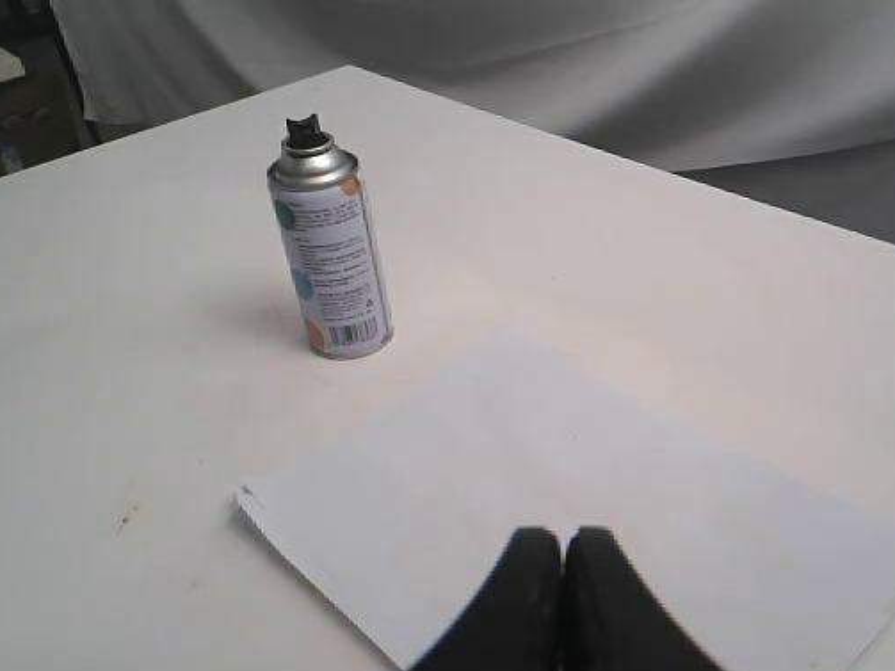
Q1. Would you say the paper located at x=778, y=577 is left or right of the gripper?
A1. right

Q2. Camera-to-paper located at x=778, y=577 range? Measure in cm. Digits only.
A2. 44.1

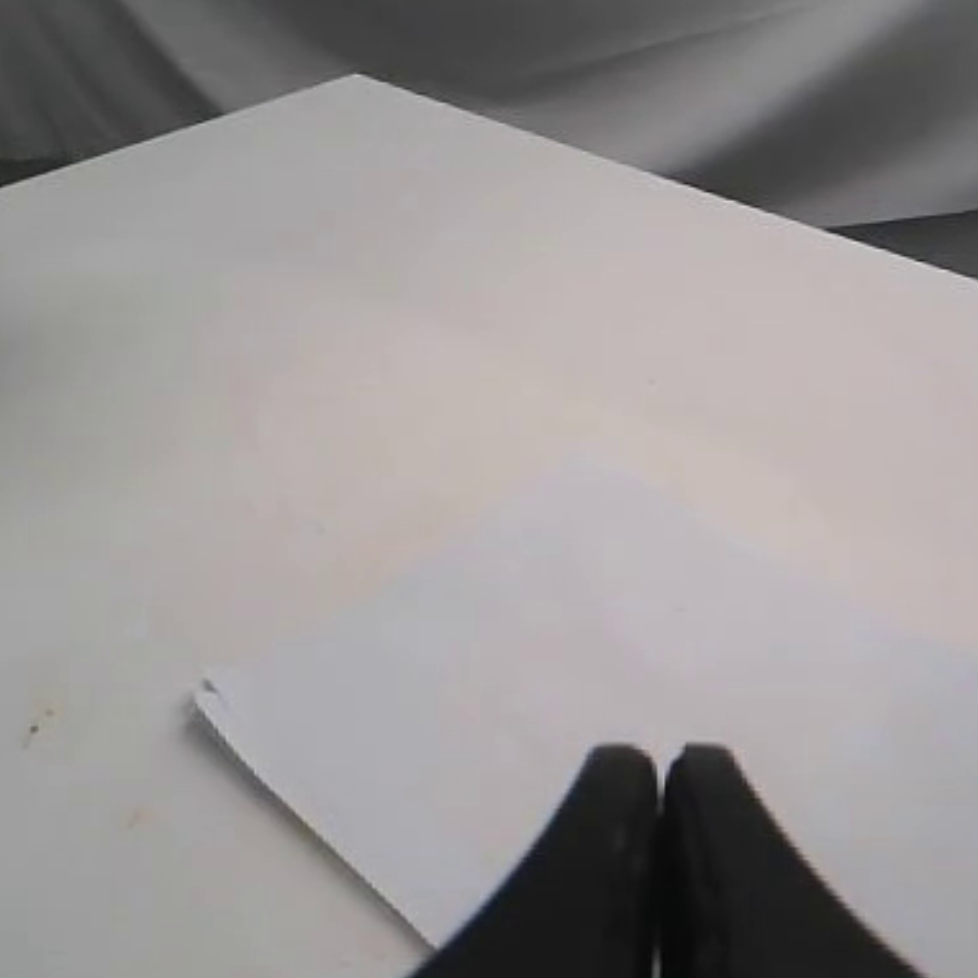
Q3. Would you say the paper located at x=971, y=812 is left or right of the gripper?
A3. right

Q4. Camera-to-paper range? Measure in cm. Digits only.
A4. 44.2

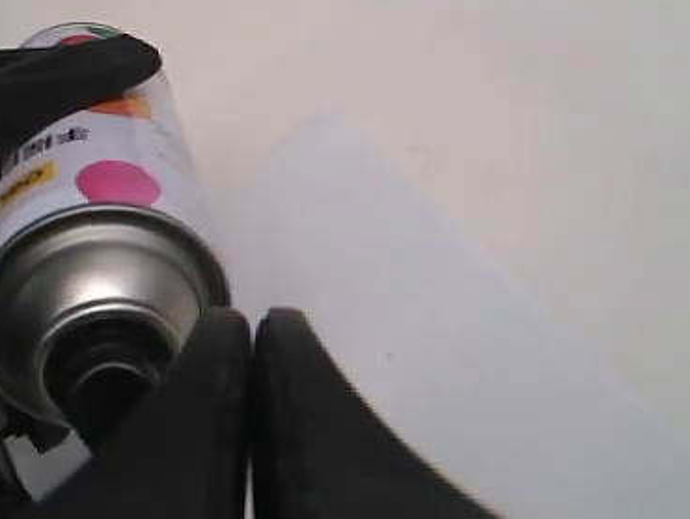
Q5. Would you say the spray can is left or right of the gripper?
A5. left

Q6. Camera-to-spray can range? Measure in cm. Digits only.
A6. 20.0

